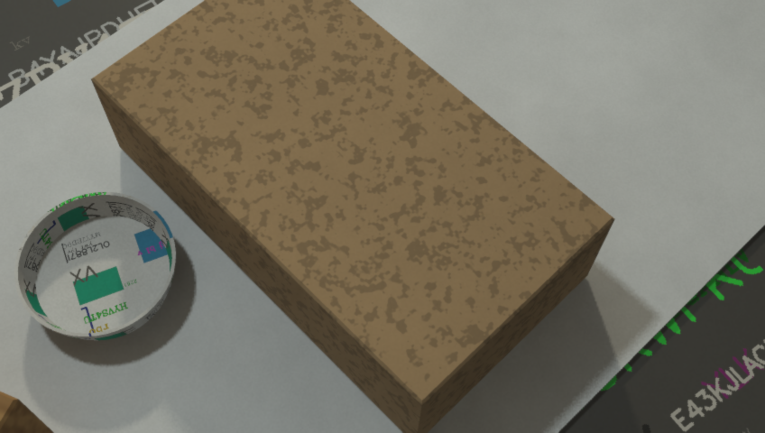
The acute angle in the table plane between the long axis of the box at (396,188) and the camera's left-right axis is 46°.
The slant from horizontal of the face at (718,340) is 0°.
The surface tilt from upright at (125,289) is 90°.
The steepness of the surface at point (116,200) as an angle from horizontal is 77°.
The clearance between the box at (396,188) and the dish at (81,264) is 0.4 inches.
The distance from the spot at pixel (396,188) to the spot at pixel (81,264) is 4.4 inches.
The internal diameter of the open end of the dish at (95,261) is 1.9 inches.
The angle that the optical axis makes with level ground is 62°.
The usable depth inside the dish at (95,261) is 0.4 inches.
